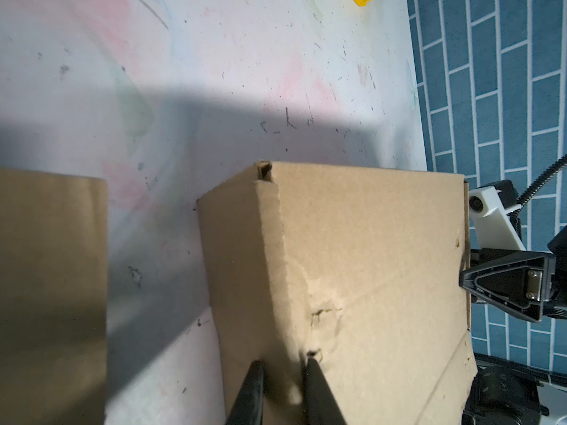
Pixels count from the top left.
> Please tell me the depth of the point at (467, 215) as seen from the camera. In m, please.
The camera depth at the point at (467, 215) is 0.272 meters.
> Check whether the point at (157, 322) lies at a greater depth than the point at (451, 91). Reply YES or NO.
NO
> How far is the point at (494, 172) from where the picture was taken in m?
The point at (494, 172) lies at roughly 0.553 meters from the camera.
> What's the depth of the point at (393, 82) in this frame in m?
Relative to the camera, the point at (393, 82) sits at a depth of 0.390 meters.
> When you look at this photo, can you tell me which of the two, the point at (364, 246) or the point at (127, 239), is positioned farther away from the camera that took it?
Checking the point at (364, 246) against the point at (127, 239), the farther from the camera turns out to be the point at (364, 246).
